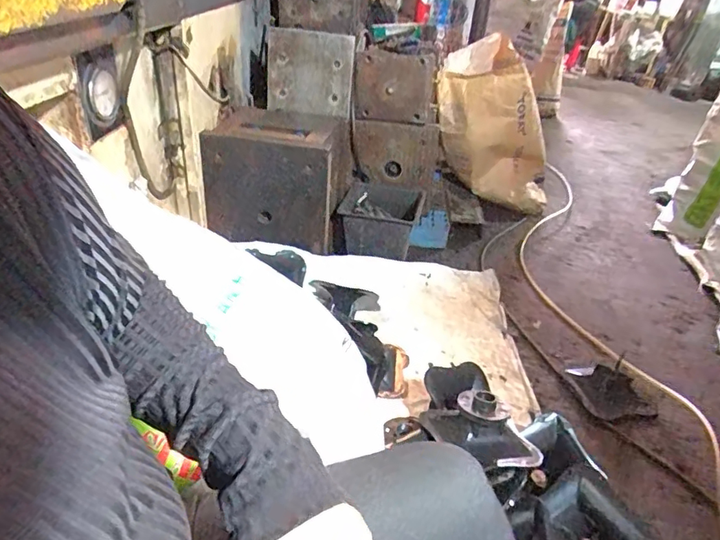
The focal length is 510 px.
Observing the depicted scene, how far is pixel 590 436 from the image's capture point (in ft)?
3.739

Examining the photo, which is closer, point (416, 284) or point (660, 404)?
point (660, 404)

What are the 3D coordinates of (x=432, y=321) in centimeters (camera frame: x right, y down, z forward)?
(20.4, 14.6, 143.3)

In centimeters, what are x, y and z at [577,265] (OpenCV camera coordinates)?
(77.0, -1.5, 179.6)

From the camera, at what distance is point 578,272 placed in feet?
5.746

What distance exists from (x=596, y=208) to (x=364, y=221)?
4.168 ft

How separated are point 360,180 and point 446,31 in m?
1.131

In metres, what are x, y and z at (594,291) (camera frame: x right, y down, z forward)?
(0.759, 0.068, 1.639)

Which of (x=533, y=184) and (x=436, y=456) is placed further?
(x=533, y=184)

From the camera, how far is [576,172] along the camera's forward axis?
8.771ft

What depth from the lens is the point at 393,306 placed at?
1.452 meters

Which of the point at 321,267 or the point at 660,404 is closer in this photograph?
the point at 660,404

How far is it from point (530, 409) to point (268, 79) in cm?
119.3

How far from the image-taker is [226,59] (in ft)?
4.921

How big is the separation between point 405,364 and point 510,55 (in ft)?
4.665

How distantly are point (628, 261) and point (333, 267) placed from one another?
109.1cm

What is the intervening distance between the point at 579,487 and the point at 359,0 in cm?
159.4

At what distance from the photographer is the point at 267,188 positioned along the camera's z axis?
1.418m

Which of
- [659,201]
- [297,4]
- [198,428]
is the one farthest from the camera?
[659,201]

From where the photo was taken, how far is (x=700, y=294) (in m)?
1.681

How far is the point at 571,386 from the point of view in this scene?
1265mm

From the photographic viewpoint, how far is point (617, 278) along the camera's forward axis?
5.602 feet

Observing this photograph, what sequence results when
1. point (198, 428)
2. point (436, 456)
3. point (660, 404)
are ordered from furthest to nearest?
1. point (660, 404)
2. point (436, 456)
3. point (198, 428)
